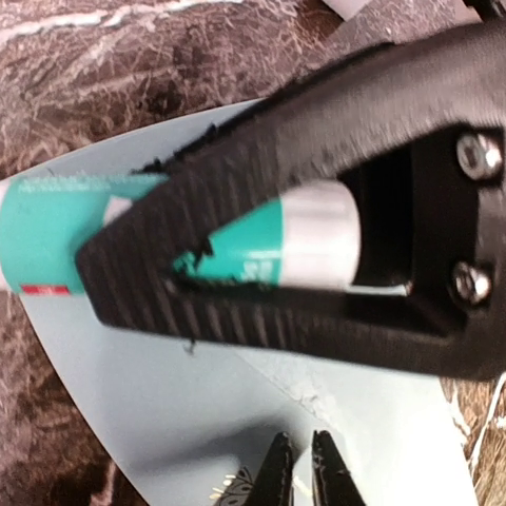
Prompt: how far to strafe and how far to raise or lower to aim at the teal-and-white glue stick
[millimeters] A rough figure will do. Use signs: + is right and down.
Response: -47, -72

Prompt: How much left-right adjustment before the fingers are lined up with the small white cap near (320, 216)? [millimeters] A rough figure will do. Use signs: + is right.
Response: 2

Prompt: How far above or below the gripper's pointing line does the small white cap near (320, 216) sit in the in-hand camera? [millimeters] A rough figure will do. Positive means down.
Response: -68

